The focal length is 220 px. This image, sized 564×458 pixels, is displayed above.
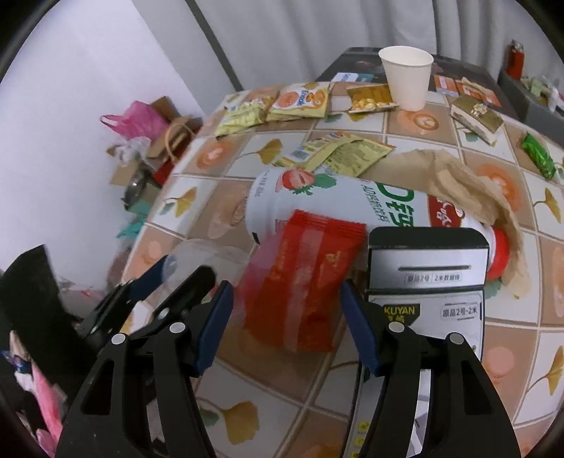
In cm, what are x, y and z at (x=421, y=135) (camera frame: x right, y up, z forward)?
(16.4, 11.9, 21.2)

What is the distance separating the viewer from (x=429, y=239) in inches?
3.97

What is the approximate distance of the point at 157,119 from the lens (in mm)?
844

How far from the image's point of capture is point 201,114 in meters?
0.894

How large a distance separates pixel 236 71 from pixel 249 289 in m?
1.176

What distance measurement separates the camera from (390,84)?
220mm

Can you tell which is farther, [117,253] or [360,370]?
[117,253]

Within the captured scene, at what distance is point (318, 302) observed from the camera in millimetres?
110

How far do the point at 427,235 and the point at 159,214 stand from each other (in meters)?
0.337

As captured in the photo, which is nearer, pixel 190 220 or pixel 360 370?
pixel 360 370

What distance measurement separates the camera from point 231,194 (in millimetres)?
259

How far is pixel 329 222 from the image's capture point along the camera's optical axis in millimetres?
114

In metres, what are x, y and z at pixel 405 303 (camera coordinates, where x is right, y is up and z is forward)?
(0.061, -0.037, 0.097)

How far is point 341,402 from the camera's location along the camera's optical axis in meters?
0.119

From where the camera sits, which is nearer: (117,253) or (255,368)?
(255,368)

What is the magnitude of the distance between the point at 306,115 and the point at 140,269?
321mm

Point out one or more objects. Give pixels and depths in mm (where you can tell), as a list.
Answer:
- brown paper bag (462, 186)
- black-and-white box (428, 278): 97 mm
- green wrapper (537, 155)
- white strawberry-drink bottle (338, 200): 125 mm
- red snack wrapper (302, 282): 110 mm
